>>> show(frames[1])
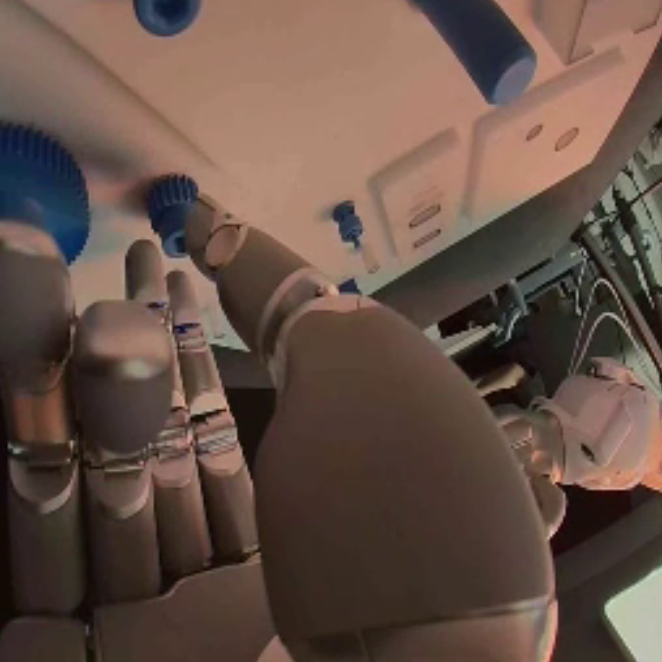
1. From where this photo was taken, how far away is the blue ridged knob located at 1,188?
6.7 cm.
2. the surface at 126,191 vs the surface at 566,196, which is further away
The surface at 566,196.
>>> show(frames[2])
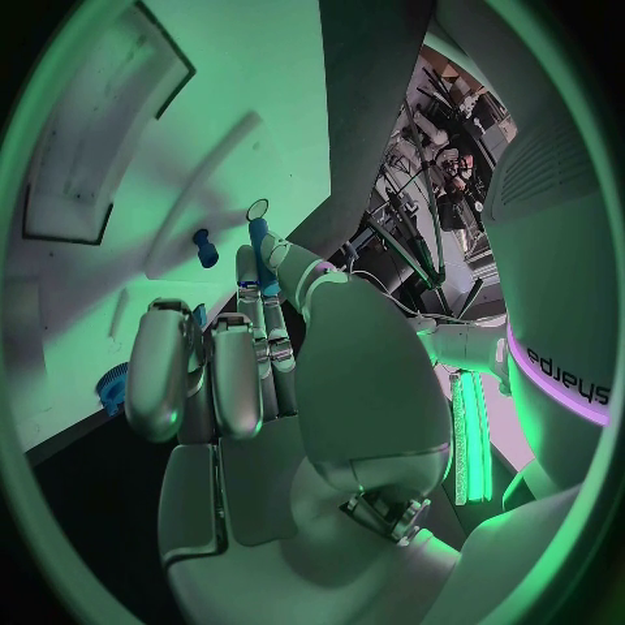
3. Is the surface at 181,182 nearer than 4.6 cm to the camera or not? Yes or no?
No.
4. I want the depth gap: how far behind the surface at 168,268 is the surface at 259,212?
3.8 cm.
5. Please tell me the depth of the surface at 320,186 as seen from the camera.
18.8 cm.
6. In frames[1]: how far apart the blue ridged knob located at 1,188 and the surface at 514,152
26.2 cm.
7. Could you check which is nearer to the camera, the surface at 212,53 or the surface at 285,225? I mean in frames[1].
The surface at 212,53.
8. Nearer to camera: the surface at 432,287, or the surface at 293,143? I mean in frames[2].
The surface at 293,143.
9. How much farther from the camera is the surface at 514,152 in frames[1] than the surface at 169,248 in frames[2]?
11.6 cm.
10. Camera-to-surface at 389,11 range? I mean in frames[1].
9.3 cm.
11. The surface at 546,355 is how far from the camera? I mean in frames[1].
148.0 cm.
